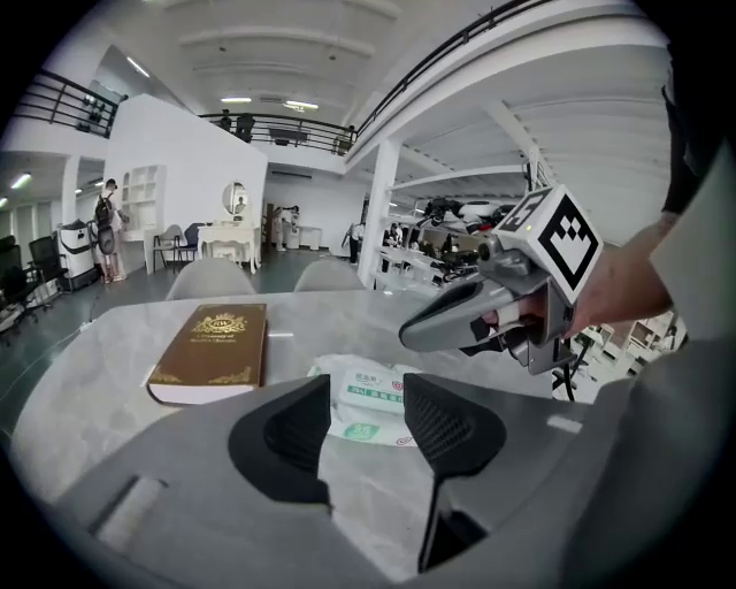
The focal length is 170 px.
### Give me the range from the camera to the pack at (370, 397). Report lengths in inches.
7.9

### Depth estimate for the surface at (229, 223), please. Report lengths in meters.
2.529

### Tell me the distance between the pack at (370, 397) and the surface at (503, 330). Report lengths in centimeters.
17.0

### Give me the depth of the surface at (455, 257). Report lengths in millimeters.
1371

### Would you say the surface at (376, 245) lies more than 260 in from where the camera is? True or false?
false

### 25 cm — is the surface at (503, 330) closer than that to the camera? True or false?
true

